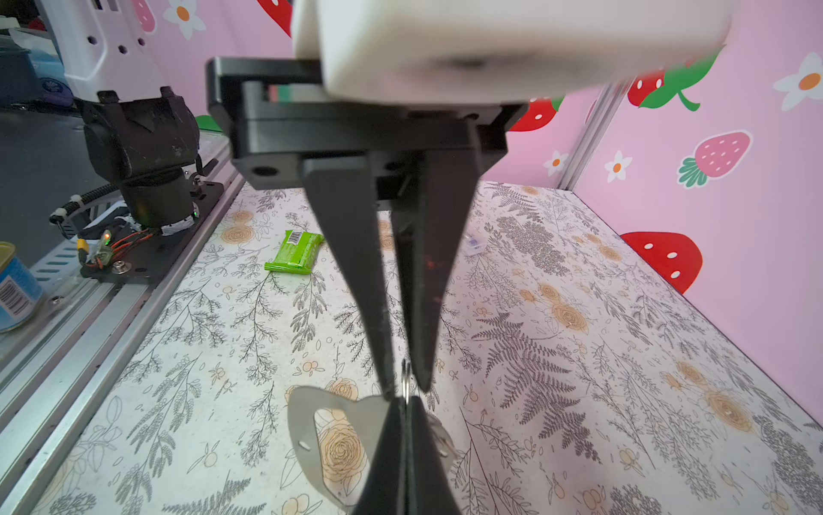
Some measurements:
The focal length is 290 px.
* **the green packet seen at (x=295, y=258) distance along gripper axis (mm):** 252
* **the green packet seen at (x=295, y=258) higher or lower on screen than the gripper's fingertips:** higher
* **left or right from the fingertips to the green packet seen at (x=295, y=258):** left
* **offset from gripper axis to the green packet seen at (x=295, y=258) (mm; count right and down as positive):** -132, 80
